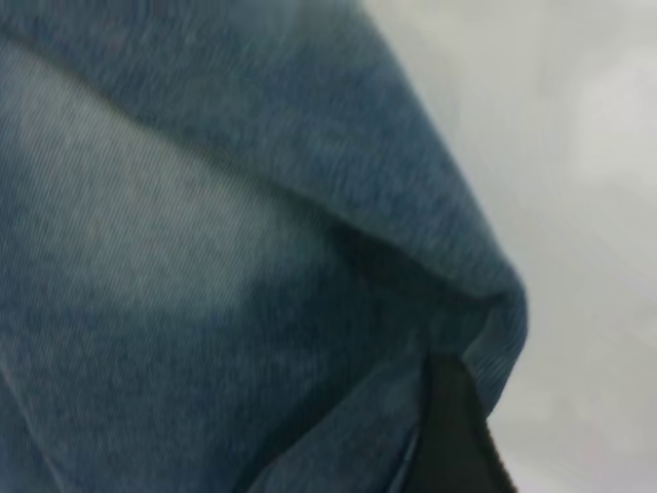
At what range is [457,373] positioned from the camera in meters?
0.115

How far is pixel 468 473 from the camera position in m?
0.085

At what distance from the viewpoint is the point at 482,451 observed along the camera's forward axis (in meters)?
0.092

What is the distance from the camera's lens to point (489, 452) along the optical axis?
90 millimetres
